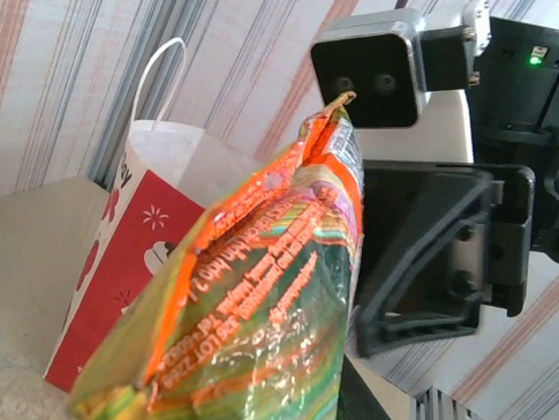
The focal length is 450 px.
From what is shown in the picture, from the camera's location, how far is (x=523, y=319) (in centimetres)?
74.4

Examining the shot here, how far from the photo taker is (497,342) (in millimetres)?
766

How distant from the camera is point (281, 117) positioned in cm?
76.7

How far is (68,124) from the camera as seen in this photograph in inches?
28.14

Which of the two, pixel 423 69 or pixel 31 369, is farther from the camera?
pixel 31 369

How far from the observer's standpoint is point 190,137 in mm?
537

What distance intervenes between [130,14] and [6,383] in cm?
54.6

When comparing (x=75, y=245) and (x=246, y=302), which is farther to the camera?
(x=75, y=245)

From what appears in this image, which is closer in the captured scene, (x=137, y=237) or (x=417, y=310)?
(x=417, y=310)

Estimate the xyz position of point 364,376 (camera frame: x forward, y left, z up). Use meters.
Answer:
(0.743, -0.140, -0.274)

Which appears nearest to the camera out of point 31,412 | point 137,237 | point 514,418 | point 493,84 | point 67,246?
point 493,84

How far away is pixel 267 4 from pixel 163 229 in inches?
19.47

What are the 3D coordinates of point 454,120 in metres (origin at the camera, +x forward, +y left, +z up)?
(0.196, -0.076, 0.039)

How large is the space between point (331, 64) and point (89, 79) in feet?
2.039

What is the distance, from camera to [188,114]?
2.661 feet

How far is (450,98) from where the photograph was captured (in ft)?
0.630

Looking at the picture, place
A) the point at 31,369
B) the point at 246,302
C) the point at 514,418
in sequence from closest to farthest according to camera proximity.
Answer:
the point at 246,302, the point at 31,369, the point at 514,418

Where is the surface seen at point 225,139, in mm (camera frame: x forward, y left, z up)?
(805, 97, 127)

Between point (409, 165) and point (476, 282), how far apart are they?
0.056 meters

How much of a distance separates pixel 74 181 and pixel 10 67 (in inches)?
11.02

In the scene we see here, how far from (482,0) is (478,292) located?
120 millimetres

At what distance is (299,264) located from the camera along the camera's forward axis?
70mm

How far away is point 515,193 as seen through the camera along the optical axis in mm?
181
